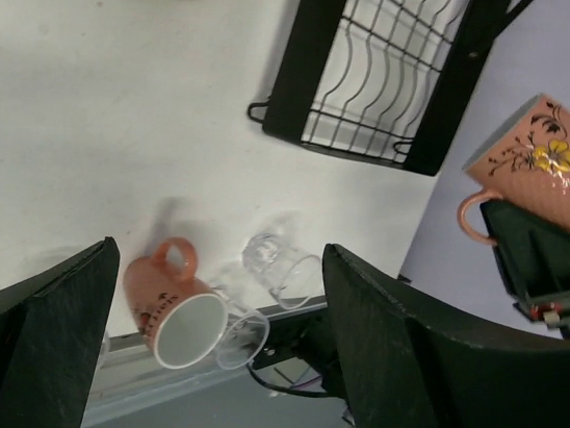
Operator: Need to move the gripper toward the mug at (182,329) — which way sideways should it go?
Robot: left
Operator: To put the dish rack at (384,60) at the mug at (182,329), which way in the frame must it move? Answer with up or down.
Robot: down
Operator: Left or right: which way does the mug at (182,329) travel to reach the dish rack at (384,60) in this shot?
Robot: right
